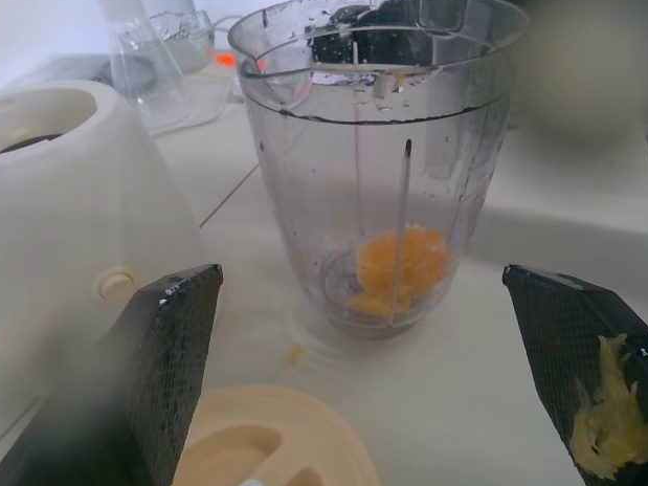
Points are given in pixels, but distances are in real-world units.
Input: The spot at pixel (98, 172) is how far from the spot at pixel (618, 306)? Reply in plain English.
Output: In the real scene, the spot at pixel (618, 306) and the spot at pixel (98, 172) are separated by 0.218 m, point to point.
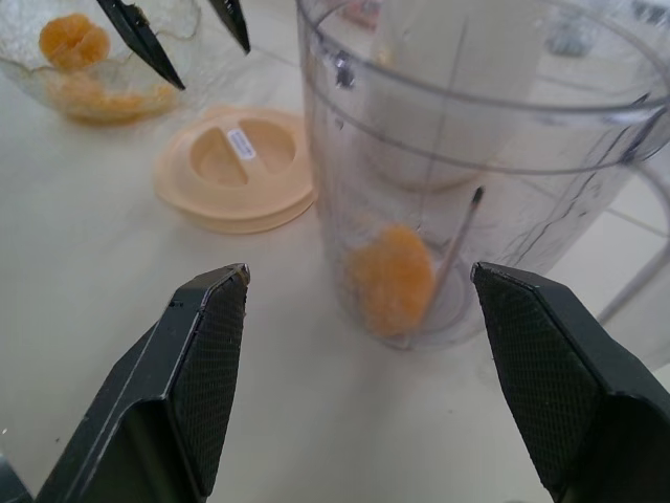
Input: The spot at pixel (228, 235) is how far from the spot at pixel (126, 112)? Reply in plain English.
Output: In the real scene, the spot at pixel (126, 112) and the spot at pixel (228, 235) are separated by 0.169 m, point to point.
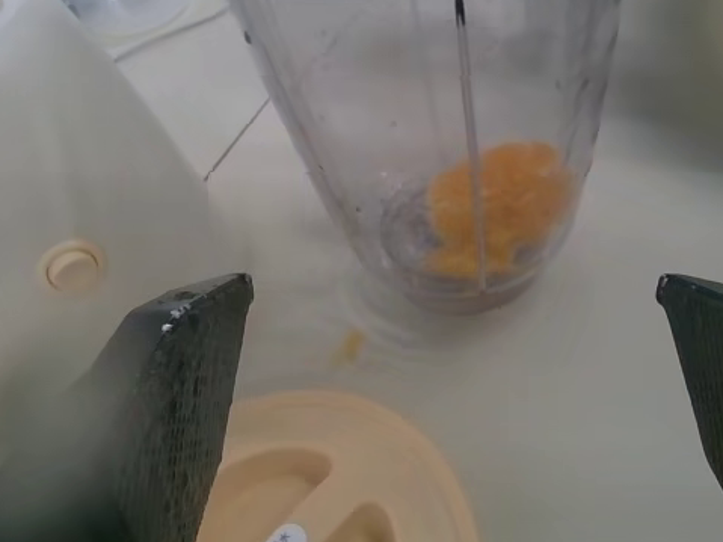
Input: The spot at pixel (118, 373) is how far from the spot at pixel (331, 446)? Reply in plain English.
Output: In the real scene, the spot at pixel (331, 446) and the spot at pixel (118, 373) are separated by 0.144 m, point to point.
